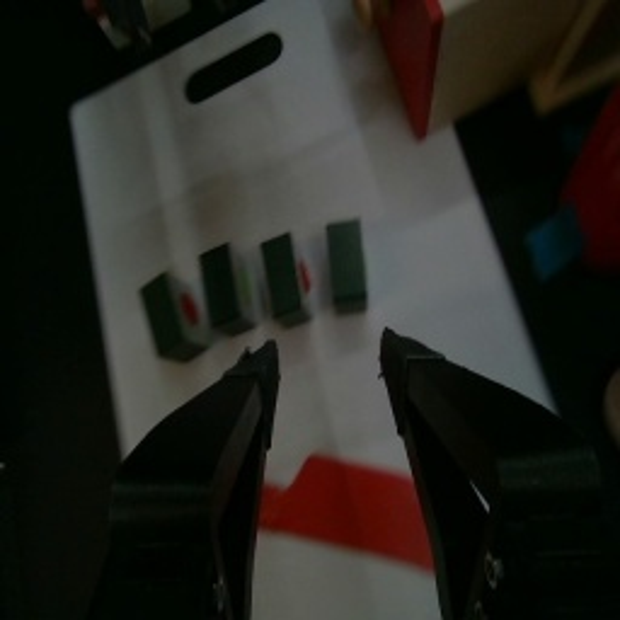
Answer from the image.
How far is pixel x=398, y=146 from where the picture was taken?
26.4 centimetres
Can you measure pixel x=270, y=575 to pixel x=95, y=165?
26.4 centimetres
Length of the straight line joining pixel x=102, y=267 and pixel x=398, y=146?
22.8 centimetres
